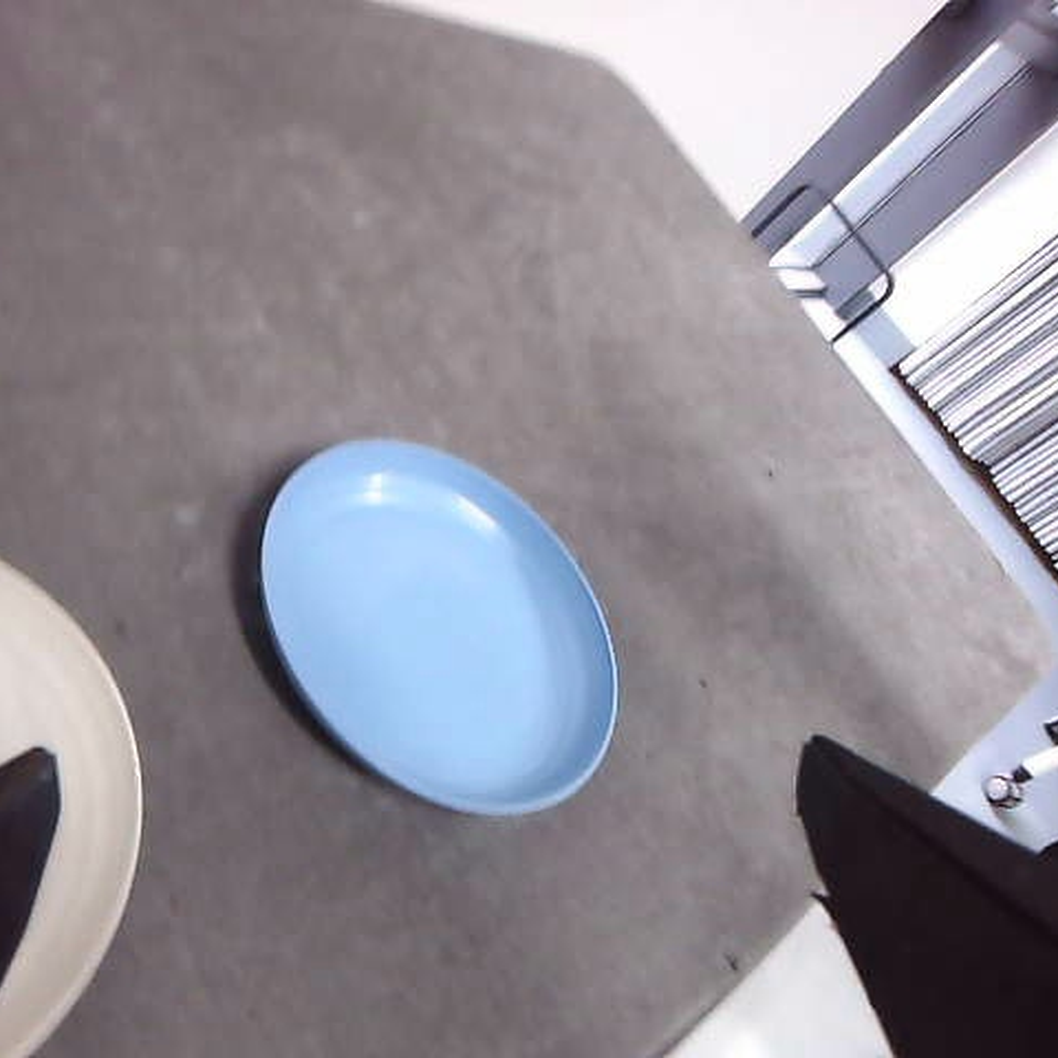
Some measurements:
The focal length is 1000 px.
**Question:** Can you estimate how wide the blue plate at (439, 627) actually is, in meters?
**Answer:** 0.20 meters

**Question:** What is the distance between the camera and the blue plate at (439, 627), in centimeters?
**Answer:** 50 centimeters

